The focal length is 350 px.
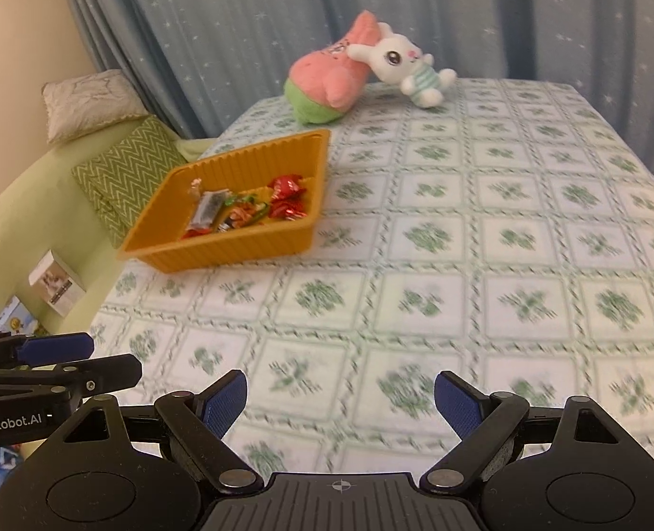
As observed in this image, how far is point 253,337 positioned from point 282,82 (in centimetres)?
96.1

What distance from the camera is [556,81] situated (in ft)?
2.117

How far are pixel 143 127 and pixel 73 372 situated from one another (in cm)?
137.1

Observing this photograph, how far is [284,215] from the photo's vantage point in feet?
1.496

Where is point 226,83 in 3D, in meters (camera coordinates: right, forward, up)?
(-0.379, 1.169, 0.686)

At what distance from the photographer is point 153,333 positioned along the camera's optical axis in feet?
1.250

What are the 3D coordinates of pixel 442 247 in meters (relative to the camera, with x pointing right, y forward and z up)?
(0.121, 0.360, 0.020)

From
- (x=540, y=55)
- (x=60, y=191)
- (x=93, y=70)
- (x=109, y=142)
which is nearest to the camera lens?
(x=540, y=55)

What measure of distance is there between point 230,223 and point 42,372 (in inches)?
13.38

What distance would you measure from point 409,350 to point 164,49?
1447 millimetres

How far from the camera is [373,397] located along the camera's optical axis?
0.269 m

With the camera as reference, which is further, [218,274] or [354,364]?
[218,274]

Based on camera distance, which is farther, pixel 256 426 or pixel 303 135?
pixel 303 135

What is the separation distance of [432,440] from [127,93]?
1.569 metres

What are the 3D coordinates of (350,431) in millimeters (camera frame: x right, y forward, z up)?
(18, 255, -128)

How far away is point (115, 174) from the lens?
3.641 ft

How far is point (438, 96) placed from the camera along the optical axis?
21.87 inches

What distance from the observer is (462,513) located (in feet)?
0.144

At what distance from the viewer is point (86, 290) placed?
3.534ft

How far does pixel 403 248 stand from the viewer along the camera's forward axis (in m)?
0.374

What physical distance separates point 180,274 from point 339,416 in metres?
0.291

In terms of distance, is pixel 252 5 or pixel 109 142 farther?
pixel 109 142

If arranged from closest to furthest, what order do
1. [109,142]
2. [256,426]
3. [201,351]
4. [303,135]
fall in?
[256,426], [201,351], [303,135], [109,142]
